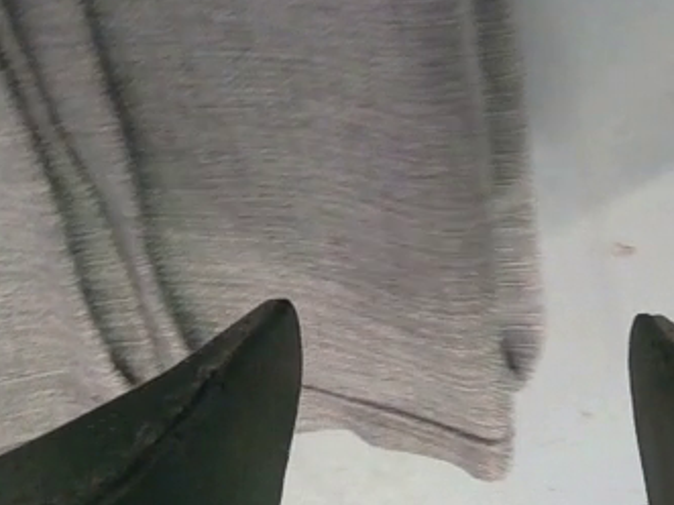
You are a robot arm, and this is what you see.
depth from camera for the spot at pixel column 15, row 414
It's roughly 20.9 centimetres from the lens.
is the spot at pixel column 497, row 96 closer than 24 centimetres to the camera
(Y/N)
Y
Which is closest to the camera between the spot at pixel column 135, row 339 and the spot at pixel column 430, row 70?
the spot at pixel column 430, row 70
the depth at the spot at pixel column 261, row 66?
About 15.8 centimetres.
